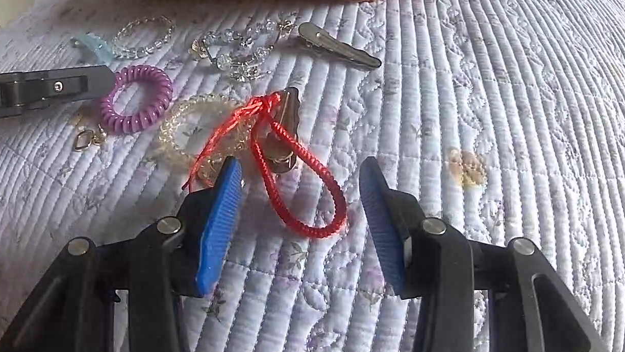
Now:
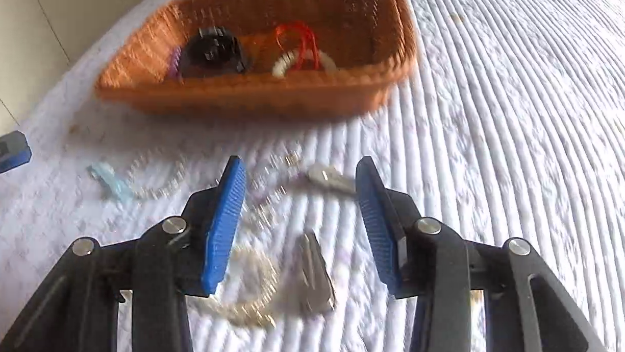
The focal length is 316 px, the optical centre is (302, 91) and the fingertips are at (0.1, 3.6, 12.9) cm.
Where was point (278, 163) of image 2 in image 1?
[270, 27]
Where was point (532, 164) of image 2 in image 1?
[530, 70]
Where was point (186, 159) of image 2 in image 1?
[176, 26]
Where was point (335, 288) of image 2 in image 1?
[316, 144]
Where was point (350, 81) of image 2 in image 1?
out of view
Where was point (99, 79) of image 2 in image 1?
out of view
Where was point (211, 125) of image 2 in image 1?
out of view
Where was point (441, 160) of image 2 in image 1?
[438, 46]
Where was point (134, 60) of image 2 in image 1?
out of view
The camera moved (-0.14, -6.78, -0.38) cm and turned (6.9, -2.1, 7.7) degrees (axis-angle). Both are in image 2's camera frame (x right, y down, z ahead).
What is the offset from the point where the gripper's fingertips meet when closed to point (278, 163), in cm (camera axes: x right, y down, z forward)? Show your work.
Match in image 1: (270, 27)
Lens distortion: small
Corrected for the turn = (270, 27) rotated by (-6.9, 2.1, -7.7) degrees = (276, 70)
Parallax in y = 70 - 163 = -93 px
Pixels from centre = 70 - 91 = -21 px
Depth = (focal length · move down - pixels from centre · move ahead) / parallax = (316 · (-6.78) - (-21) · (-0.38)) / (-93) = (-2142.48 - 7.98) / (-93) = -2150.46 / (-93) = 23.1 cm
Right of the camera = (x - centre x) · depth / focal length = (278 - 302) · 23.1 / 316 = -1.8 cm
Down from the camera = (y - centre y) · depth / focal length = (163 - 91) · 23.1 / 316 = 5.3 cm
From the fingertips = (right, down, depth) - fingertips = (-1.8, 5.3, 23.1) - (0.1, 3.6, 12.9) = (-1.9, 1.7, 10.2) cm
Between the fingers? no
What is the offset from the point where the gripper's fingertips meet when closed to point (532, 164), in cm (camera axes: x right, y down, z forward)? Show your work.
Match in image 1: (530, 70)
Lens distortion: too large to triangulate
Estimated depth ≈ 17.7 cm
Right of the camera ≈ 16.5 cm
Down from the camera ≈ 5.3 cm
From the fingertips = (right, down, depth) - fingertips = (16.5, 5.3, 17.7) - (0.1, 3.6, 12.9) = (16.4, 1.7, 4.8) cm
Between the fingers? no
